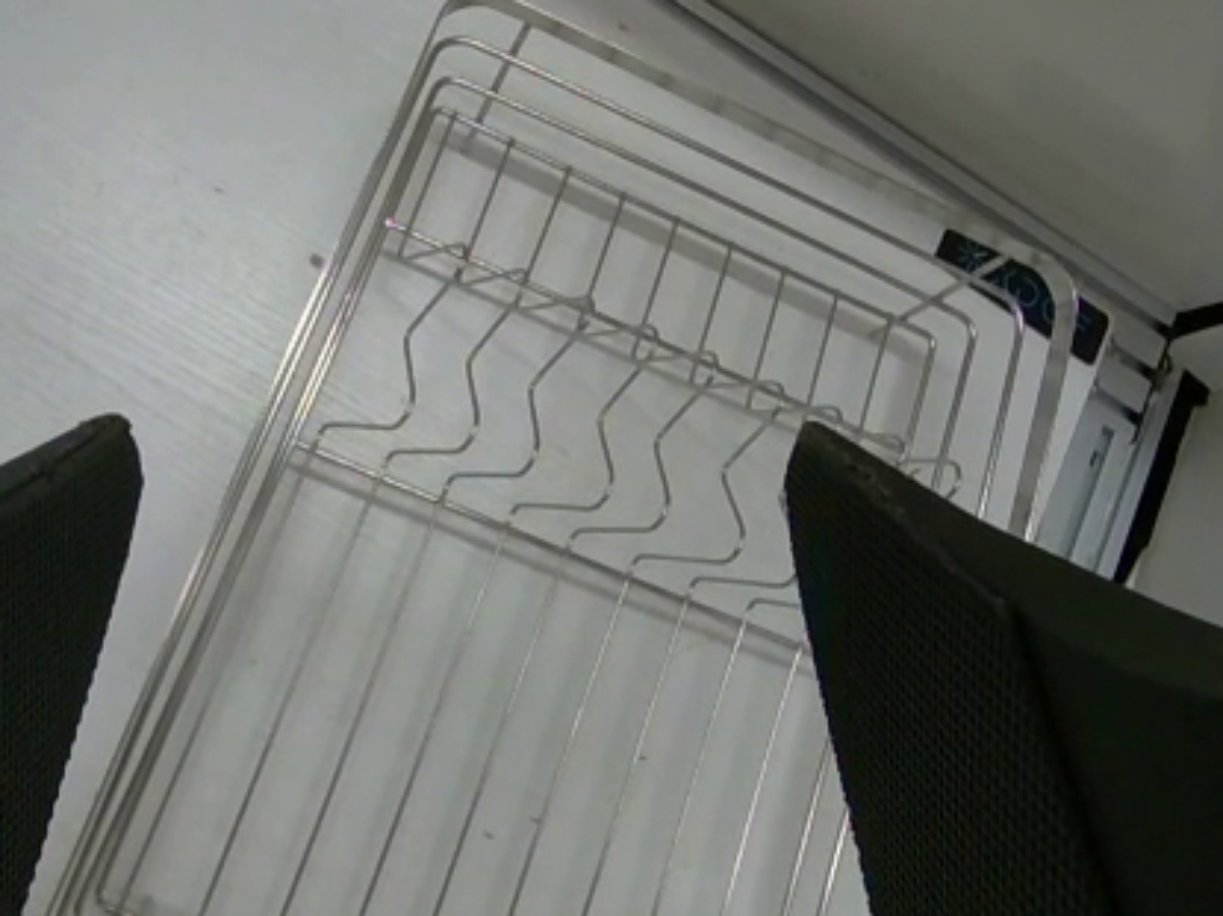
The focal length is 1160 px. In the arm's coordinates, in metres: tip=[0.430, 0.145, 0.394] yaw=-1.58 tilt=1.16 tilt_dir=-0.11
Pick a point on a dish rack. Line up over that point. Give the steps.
Dish rack: pixel (478, 740)
Going straight down, the gripper lands at: (287, 571)
Offset right in the image ≈ 0.088 m
Offset up in the image ≈ -0.071 m
Image right, in the arm's axes = (cos(yaw), sin(yaw)) = (cos(-1.58), sin(-1.58)) = (-0.009, -1.000)
Image up, in the arm's axes = (-sin(yaw), cos(yaw)) = (1.000, -0.009)
Move = offset right × image right + offset up × image up = 0.088 × (-0.009, -1.000) + (-0.071) × (1.000, -0.009) = (-0.072, -0.087) m
Target = tip + move = (0.430, 0.145) + (-0.072, -0.087) = (0.358, 0.058) m
Length of the move = √((-0.072)² + (-0.087)²) = 0.113 m
Lined up before the move (within 0.02 m)? 0.113 ≥ 0.02, so no
